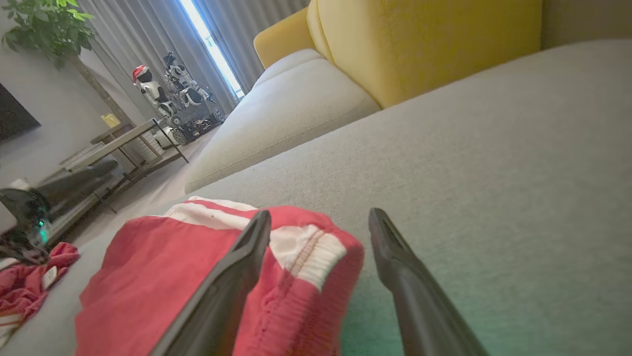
Please determine how far apart pixel (474,297) and the gathered waistband at (301,276) are. Round it. Reply in plain English.
=> About 9 centimeters, straight-line.
Looking at this photo, would you say pixel (556,131) is nearer to the camera than pixel (450,265)?
=> No
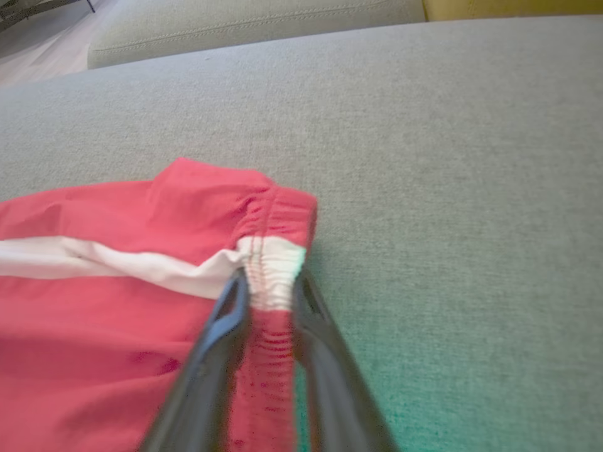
Please determine how far apart pixel (1,63) and pixel (39,145) are. Round it. Reply in plain English.
=> About 211 centimeters, straight-line.
Looking at this photo, would you say the cushion at (403,376) is nearer to the camera than pixel (15,31)?
=> Yes
